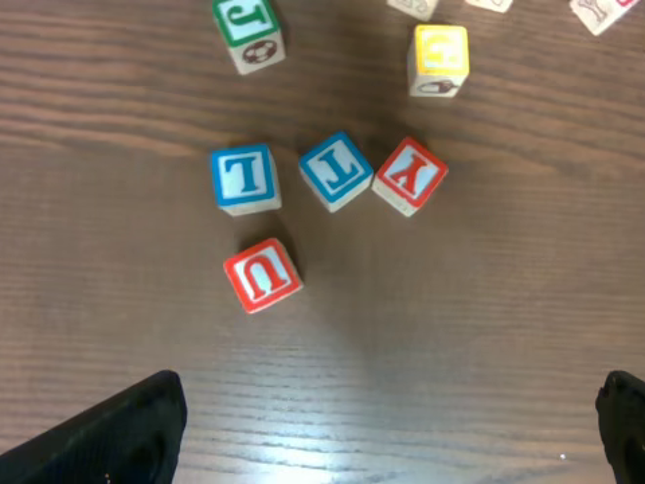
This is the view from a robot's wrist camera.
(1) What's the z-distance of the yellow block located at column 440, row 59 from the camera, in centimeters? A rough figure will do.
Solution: ~25 cm
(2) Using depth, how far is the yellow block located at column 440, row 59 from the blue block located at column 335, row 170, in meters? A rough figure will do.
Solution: ~0.09 m
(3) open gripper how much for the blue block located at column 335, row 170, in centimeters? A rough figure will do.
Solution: ~3 cm
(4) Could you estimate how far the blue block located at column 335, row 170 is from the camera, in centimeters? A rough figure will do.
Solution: ~24 cm
